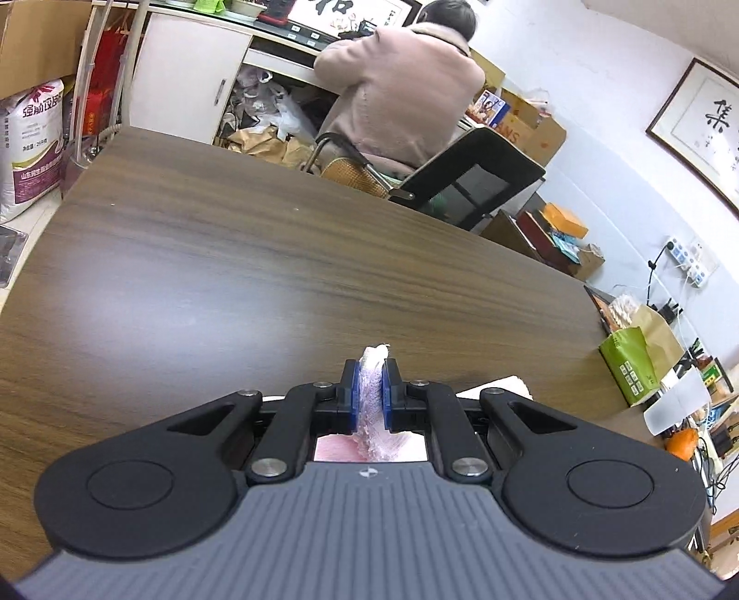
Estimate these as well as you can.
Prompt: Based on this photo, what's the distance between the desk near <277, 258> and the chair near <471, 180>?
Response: About 76.2 centimetres, straight-line.

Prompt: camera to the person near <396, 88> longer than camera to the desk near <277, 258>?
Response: yes

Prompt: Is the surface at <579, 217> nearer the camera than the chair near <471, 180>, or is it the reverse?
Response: The nearer one is the chair near <471, 180>.

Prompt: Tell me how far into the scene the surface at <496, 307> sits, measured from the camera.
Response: 42.2 centimetres, roughly.

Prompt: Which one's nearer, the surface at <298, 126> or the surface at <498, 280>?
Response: The surface at <498, 280>, by the look of it.

